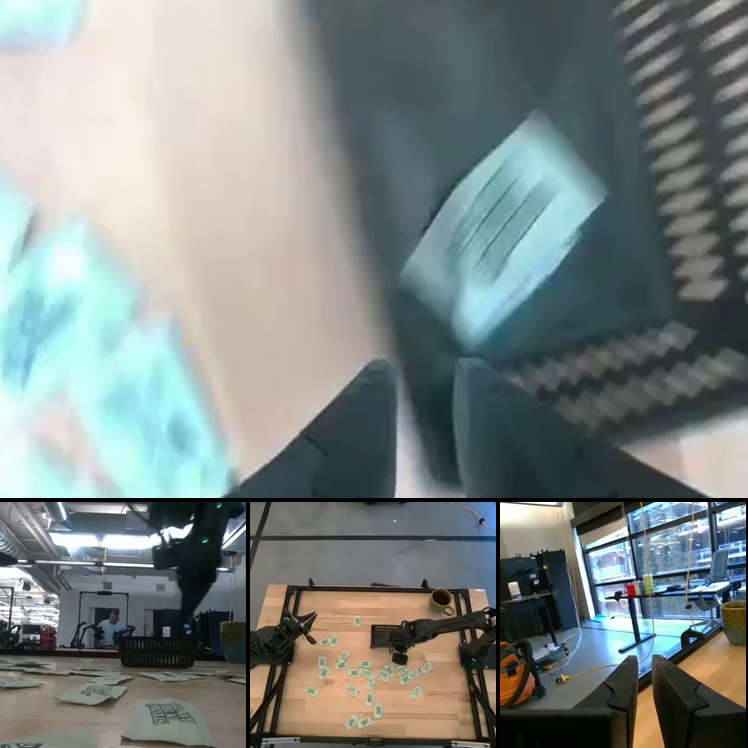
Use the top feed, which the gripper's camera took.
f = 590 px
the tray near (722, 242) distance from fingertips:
11.8 centimeters
